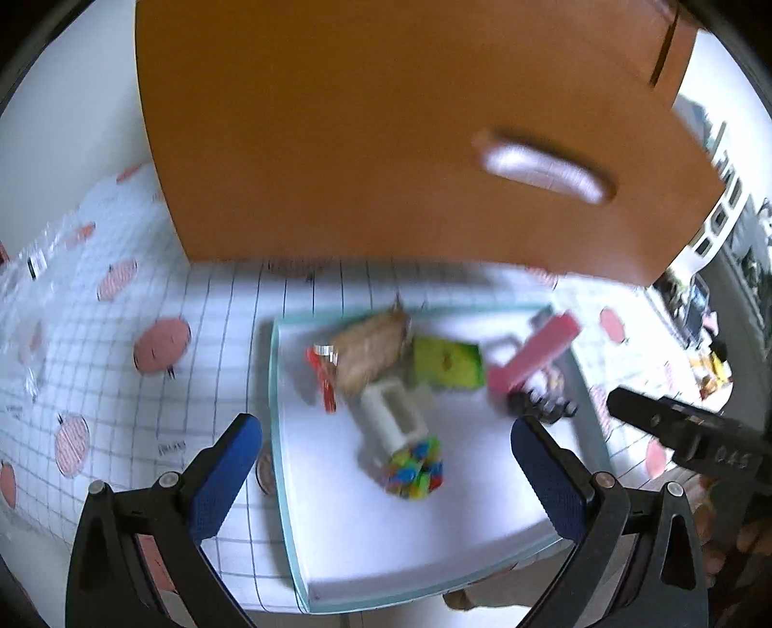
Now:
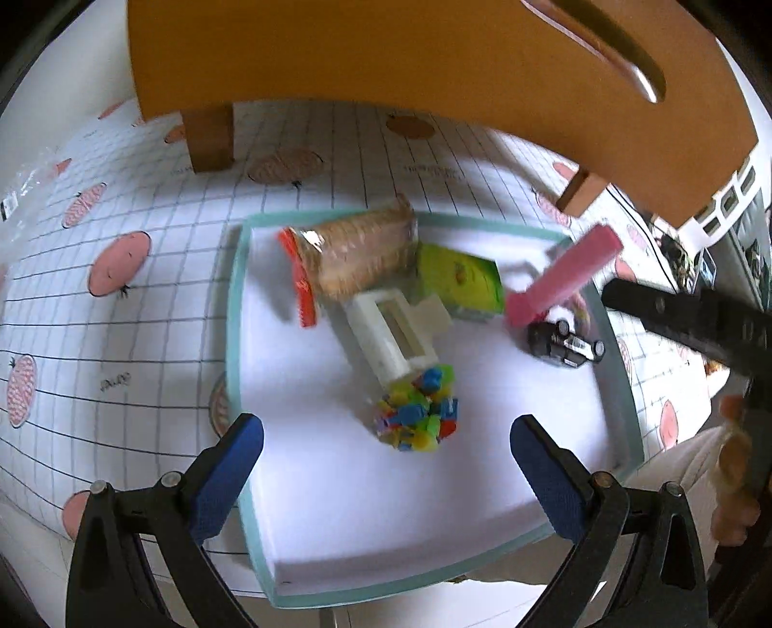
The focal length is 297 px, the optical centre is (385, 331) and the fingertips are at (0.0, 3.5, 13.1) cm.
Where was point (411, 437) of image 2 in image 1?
[408, 489]
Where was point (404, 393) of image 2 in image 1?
[402, 459]
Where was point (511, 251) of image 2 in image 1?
[497, 326]
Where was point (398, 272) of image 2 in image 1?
[398, 364]
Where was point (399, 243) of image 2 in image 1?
[395, 344]
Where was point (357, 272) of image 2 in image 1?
[365, 372]
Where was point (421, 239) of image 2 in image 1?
[416, 332]
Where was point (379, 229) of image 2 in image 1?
[379, 336]
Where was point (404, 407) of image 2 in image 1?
[403, 469]
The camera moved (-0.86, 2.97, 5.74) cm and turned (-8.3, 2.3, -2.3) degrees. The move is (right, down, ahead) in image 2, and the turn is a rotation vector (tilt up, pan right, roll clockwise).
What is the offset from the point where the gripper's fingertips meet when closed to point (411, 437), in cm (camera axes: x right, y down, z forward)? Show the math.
In image 1: (408, 489)
Lens distortion: large, but it has little effect on this depth
With the camera's turn undone = (408, 489) rotated by (8.3, -2.3, 2.3) degrees = (390, 438)
Shift in x = 390 - 411 = -21 px
Pixels from centre = 390 - 385 = 5 px
Depth = (focal length × move right - pixels from centre × move ahead) / shift = (297 × (-0.86) - 5 × 5.74) / (-21) = (-255.42 - 28.7) / (-21) = -284.12 / (-21) = 13.5 cm
Right of the camera ≈ 1.2 cm
Down from the camera ≈ 5.0 cm
From the fingertips = (right, down, depth) - fingertips = (1.2, 5.0, 13.5) - (0.0, 3.5, 13.1) = (1.2, 1.5, 0.4) cm
Would the fingertips close on that exact spot? maybe
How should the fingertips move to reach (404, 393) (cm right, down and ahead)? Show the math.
In image 1: (402, 459)
Lens distortion: too large to triangulate
Depth by eye ≈ 15.2 cm
Right of the camera = (x - centre x) × depth / focal length = (404 - 385) × 15.2 / 297 = 1.0 cm
Down from the camera = (y - centre y) × depth / focal length = (393 - 331) × 15.2 / 297 = 3.2 cm
From the fingertips = (right, down, depth) - fingertips = (1.0, 3.2, 15.2) - (0.0, 3.5, 13.1) = (1.0, -0.3, 2.1) cm
Would the fingertips close on that exact spot? no
